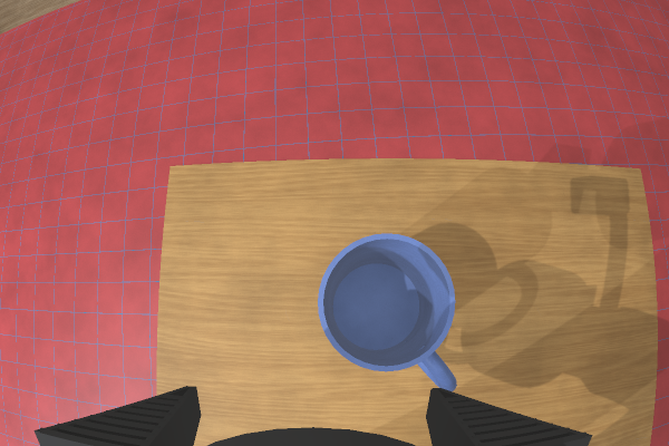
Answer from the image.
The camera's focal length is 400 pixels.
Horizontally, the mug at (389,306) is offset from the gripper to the right.
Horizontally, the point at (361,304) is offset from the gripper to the right.
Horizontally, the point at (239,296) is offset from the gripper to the left.
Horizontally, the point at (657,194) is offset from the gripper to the right.
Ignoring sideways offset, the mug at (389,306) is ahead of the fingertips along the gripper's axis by 0.17 m.
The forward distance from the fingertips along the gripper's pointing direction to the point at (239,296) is 0.19 m.
